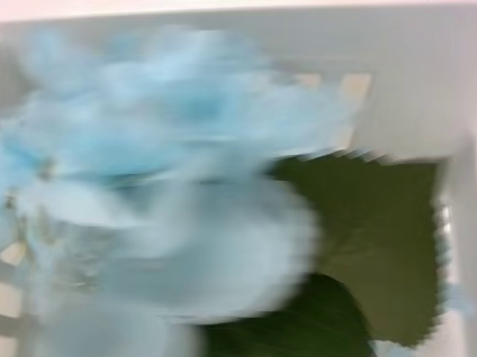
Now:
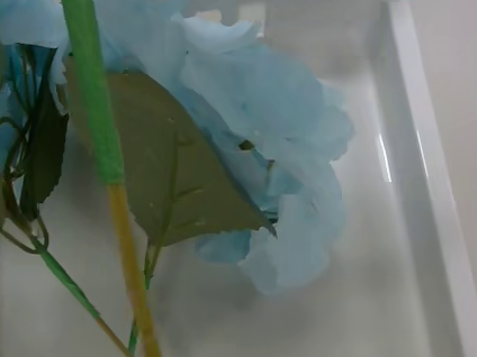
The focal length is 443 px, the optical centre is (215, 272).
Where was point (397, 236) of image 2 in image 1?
out of view
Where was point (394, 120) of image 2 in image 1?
[466, 253]
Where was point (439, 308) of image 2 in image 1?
out of view
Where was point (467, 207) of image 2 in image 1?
out of view
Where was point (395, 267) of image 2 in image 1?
out of view
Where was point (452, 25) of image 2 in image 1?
out of view
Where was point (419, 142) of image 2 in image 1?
out of view
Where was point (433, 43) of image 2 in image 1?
out of view
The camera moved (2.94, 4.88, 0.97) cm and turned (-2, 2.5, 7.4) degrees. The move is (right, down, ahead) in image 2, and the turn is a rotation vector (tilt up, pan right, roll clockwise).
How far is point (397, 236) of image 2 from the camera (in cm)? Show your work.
Match in image 1: out of view, so can't triangulate
Estimated depth ~ 24.5 cm
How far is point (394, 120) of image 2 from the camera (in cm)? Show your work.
Match in image 1: (466, 253)
Lens distortion: small
Corrected for the turn = (466, 253) rotated by (2, -2.5, -7.4) degrees = (437, 208)
Disparity in y = 208 - 120 = 88 px
Pixels from centre = 208 - 272 = -64 px
Depth = (focal length * move down - pixels from centre * move ahead) / disparity = (443 * 4.88 - (-64) * 0.97) / 88 = (2161.84 - (-62.08)) / 88 = 2223.92 / 88 = 25.3 cm
